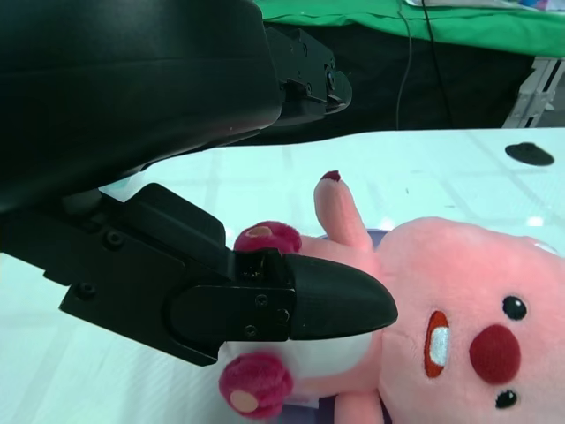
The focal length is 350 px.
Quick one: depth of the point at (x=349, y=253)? The point at (x=349, y=253) sits about 0.191 metres away.
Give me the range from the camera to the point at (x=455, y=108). Somewhere near 0.787 metres.
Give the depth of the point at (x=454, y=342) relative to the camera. About 0.154 metres from the camera.
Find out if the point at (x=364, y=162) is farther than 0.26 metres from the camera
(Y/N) Y
